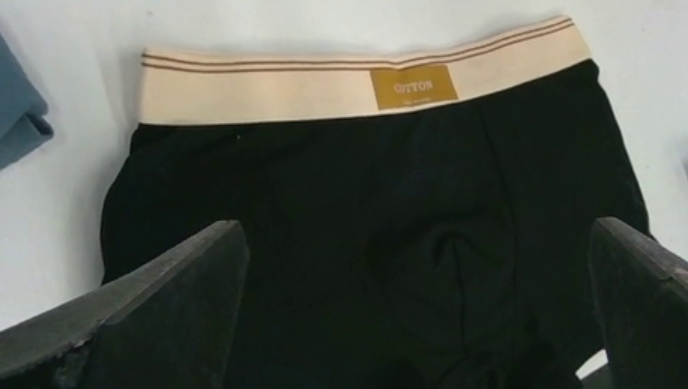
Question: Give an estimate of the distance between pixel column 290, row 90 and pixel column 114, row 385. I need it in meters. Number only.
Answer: 0.263

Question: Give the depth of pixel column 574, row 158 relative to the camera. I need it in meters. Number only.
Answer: 0.409

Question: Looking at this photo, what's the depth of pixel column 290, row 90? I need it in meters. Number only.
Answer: 0.342

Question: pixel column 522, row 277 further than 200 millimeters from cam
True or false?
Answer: True

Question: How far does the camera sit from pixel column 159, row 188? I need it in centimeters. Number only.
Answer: 30.7

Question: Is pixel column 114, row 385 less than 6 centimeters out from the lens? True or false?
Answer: False

